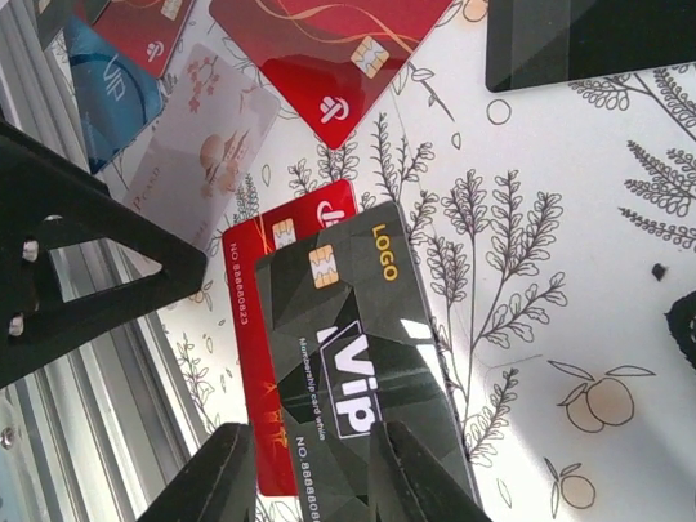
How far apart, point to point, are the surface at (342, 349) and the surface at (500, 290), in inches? 1.9 in
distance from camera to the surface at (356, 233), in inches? 6.1 in
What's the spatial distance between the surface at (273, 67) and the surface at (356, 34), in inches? 1.3 in
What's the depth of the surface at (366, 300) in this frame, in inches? 6.0 in
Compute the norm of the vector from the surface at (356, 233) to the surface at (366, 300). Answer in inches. 0.7 in
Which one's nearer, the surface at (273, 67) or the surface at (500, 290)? The surface at (500, 290)
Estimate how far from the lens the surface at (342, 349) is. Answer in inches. 6.1 in
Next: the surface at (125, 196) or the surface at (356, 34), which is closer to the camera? The surface at (356, 34)
